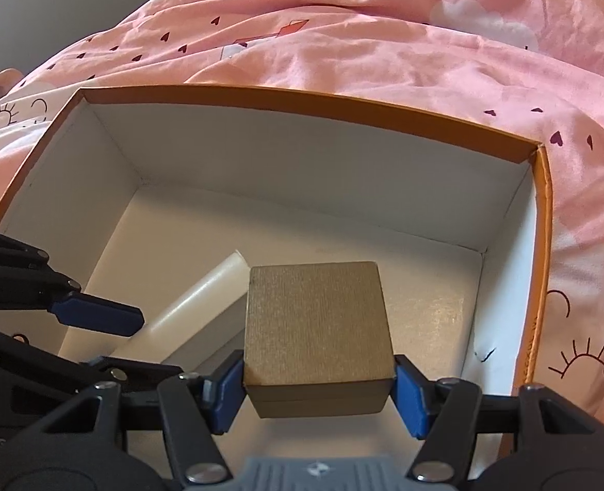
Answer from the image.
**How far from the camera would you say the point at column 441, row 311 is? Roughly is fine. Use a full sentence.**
From the lens, the point at column 441, row 311 is about 9 inches away.

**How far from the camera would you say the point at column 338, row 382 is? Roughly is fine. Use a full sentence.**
From the lens, the point at column 338, row 382 is about 4 inches away.

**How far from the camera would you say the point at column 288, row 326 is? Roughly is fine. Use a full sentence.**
From the lens, the point at column 288, row 326 is about 5 inches away.

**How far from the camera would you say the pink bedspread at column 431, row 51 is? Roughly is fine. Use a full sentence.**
From the lens, the pink bedspread at column 431, row 51 is about 14 inches away.

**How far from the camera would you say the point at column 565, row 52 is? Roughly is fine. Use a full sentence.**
From the lens, the point at column 565, row 52 is about 12 inches away.

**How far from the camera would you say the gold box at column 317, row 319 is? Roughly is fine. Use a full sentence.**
From the lens, the gold box at column 317, row 319 is about 5 inches away.

